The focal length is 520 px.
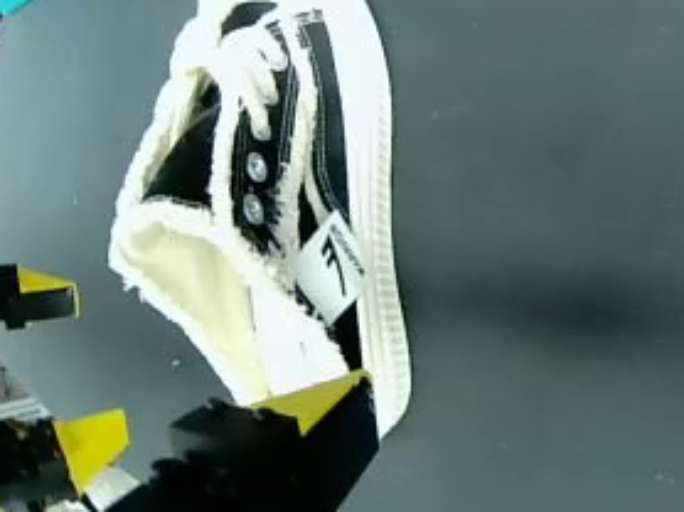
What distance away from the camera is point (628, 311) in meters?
0.20

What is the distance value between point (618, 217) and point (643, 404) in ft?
0.29

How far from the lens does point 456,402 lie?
24.5 centimetres

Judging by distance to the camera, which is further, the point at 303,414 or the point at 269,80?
the point at 269,80

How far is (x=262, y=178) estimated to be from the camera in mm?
199

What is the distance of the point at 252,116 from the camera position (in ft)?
0.64

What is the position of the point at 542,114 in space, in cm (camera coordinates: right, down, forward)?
(8.7, -6.3, 21.0)

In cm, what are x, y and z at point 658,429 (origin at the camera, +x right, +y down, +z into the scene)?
(13.4, 8.5, 19.5)

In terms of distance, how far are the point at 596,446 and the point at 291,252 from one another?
0.529ft

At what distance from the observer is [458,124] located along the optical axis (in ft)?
0.76

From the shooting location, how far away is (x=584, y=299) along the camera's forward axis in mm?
208

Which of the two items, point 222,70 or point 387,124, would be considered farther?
point 387,124

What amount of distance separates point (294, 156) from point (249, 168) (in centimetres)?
2.4

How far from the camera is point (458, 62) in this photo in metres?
0.23

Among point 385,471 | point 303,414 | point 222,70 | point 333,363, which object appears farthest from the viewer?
point 385,471

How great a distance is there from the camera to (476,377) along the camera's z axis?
0.24 meters

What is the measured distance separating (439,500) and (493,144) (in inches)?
7.41

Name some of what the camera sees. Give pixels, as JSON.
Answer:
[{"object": "loose laces", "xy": [254, 75]}]
